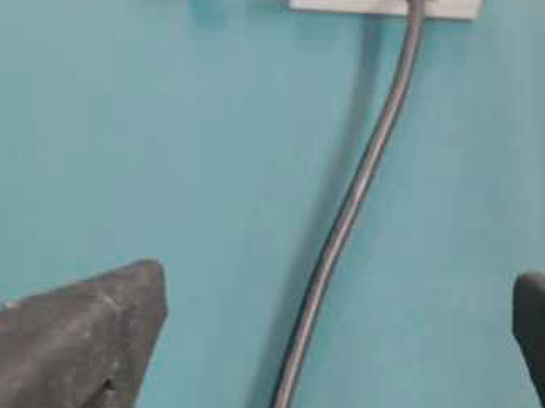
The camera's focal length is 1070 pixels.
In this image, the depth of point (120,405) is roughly 5.7 inches.
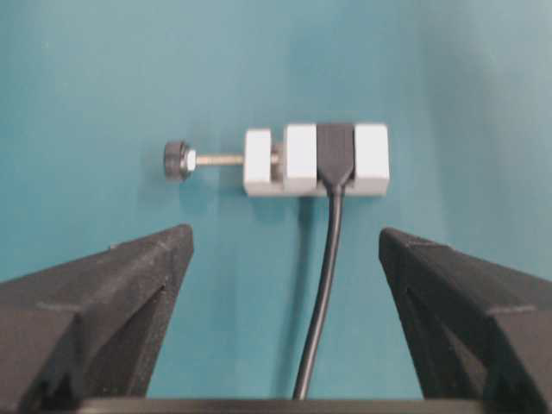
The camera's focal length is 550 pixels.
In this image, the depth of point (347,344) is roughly 9.4 inches.
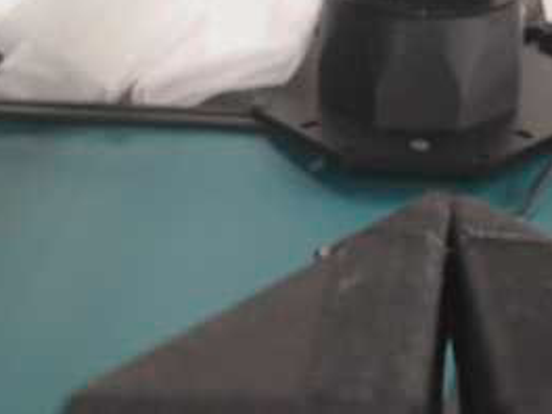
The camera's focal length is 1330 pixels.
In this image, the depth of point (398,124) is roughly 28.9 inches.
